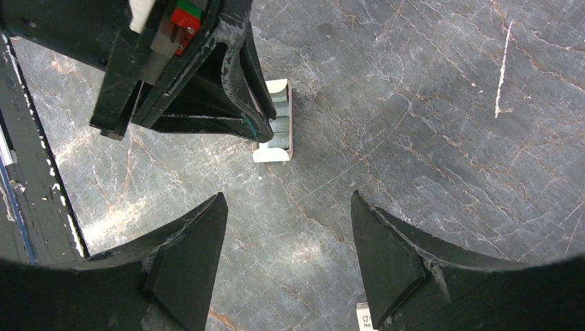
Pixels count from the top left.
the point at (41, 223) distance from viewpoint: 31 centimeters
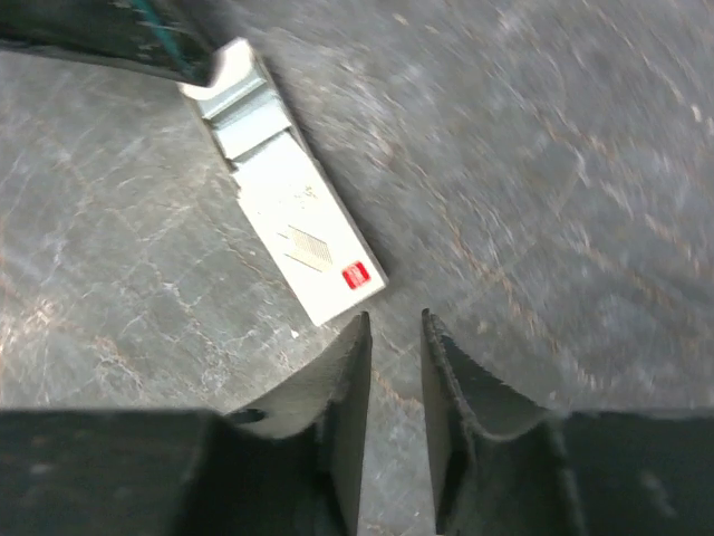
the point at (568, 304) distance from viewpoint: 18 centimeters
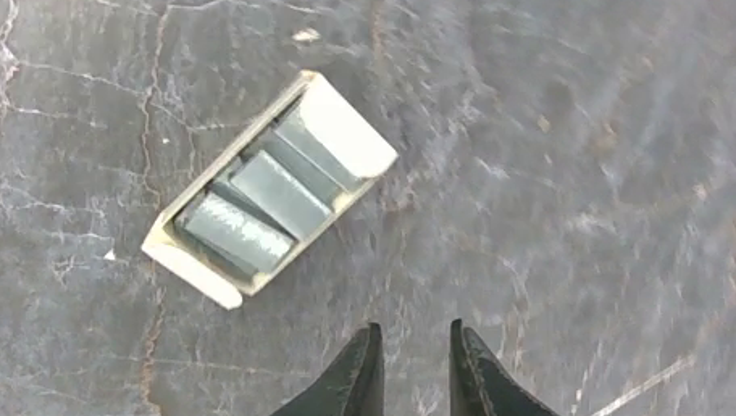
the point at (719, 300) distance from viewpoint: 26 centimeters
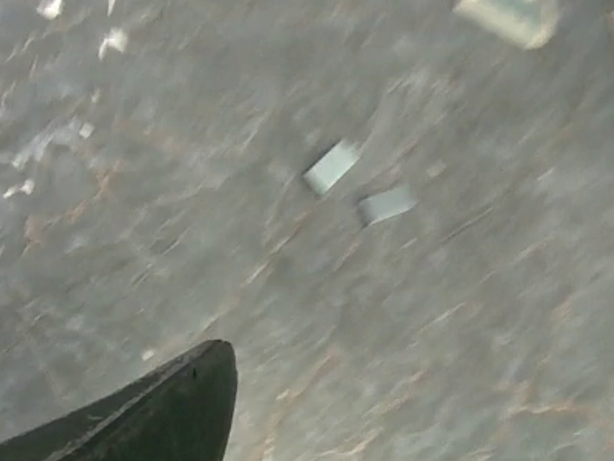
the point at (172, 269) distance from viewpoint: 28 centimeters
